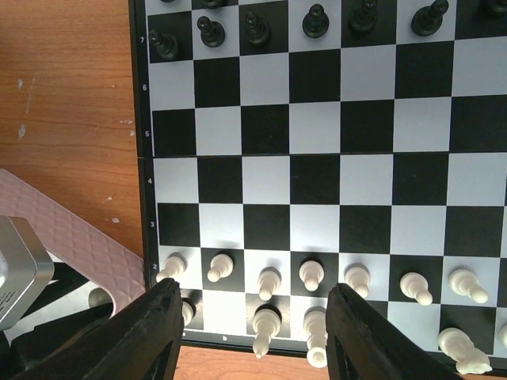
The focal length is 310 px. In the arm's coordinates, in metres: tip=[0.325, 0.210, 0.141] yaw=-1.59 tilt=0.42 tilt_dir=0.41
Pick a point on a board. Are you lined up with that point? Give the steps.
Board: pixel (341, 150)
Going straight down, the gripper lands at: (290, 220)
Gap right in the image ≈ 0.032 m
Gap up in the image ≈ 0.046 m
Image right, in the arm's axes = (cos(yaw), sin(yaw)) = (cos(-1.59), sin(-1.59)) = (-0.019, -1.000)
Image up, in the arm's axes = (-sin(yaw), cos(yaw)) = (1.000, -0.019)
Move = gap right × image right + gap up × image up = 0.032 × (-0.019, -1.000) + 0.046 × (1.000, -0.019) = (0.045, -0.033) m
Target = tip + move = (0.325, 0.210) + (0.045, -0.033) = (0.370, 0.177) m
Length of the move = √(0.045² + (-0.033)²) = 0.056 m
Lined up (within 0.02 m)? 0.056 ≥ 0.02, so no
